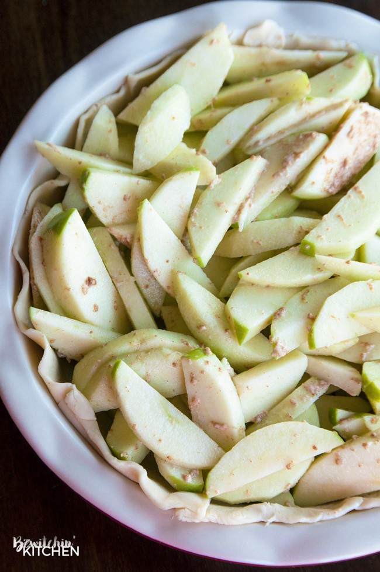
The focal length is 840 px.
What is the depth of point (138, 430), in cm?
42.1
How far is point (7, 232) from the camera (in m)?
0.453
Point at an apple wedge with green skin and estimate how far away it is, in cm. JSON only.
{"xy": [268, 454], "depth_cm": 42.3}
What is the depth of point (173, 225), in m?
0.460
